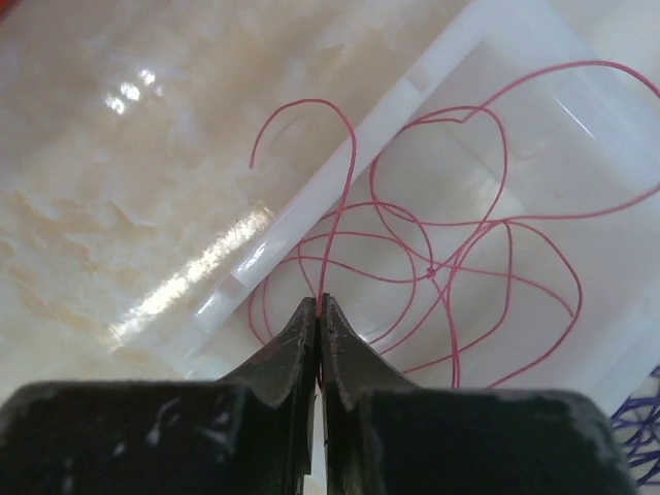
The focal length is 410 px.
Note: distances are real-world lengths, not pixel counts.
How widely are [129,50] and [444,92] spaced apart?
0.483ft

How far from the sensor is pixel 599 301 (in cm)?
15.4

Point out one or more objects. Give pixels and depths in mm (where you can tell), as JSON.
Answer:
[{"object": "white tray", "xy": [340, 175], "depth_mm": 126}, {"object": "purple cable", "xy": [640, 433]}, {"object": "pink-red cable", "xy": [454, 258]}]

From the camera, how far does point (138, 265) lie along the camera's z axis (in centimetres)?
19.9

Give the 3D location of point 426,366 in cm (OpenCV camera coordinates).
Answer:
(5.0, 6.0, 20.8)

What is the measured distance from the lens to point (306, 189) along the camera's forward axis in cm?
12.8

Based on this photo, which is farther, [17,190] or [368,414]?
[17,190]

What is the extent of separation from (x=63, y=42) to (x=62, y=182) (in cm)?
6.5

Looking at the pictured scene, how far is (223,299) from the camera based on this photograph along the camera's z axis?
0.13 m

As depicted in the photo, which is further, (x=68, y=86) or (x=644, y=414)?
(x=644, y=414)

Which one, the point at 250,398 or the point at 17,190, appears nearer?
the point at 250,398

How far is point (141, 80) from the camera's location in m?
0.19

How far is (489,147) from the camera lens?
7.36 inches

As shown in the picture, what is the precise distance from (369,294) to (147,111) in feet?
0.46

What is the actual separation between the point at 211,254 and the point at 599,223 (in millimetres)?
174

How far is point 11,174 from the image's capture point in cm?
19.1

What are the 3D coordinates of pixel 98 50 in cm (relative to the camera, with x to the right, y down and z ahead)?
(-10.9, -9.5, 18.8)

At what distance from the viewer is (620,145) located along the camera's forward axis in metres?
0.13
